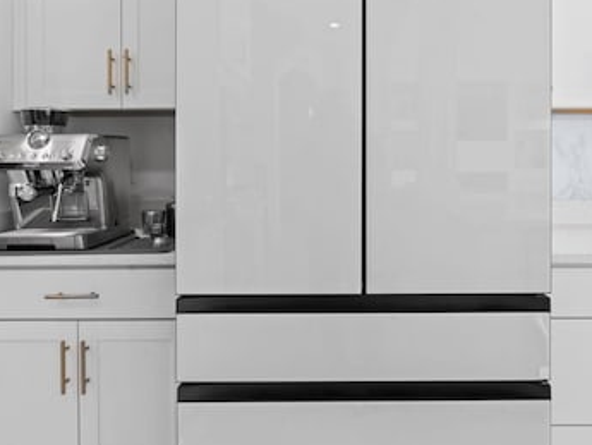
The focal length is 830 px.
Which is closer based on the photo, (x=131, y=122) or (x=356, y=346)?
(x=356, y=346)

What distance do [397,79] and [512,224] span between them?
0.46 m

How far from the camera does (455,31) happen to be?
2014mm

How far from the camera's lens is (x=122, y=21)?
8.99 feet

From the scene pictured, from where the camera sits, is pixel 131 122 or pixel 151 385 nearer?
pixel 151 385

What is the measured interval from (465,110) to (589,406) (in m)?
0.89

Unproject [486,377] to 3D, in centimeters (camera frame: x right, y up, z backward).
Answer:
(49, -39, -210)

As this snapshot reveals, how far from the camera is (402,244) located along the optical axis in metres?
2.08

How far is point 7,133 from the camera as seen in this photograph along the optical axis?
282 centimetres

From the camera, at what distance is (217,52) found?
209cm

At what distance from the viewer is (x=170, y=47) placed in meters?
2.72

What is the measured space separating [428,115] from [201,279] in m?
0.70

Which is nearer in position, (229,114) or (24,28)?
(229,114)

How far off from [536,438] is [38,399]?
1.37 m

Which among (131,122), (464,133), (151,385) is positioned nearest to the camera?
(464,133)

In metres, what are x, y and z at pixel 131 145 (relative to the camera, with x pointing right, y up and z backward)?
(-0.59, 0.28, -3.05)

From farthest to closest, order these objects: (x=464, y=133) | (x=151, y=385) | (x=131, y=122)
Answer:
(x=131, y=122) → (x=151, y=385) → (x=464, y=133)

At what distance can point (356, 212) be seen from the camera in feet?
6.82

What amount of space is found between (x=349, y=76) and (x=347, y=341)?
2.19 ft

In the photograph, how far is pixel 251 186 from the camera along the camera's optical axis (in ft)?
6.89

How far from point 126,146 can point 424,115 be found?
53.6 inches

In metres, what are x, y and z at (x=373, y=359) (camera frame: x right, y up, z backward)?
(0.20, -0.35, -2.12)

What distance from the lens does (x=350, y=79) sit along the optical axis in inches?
80.9
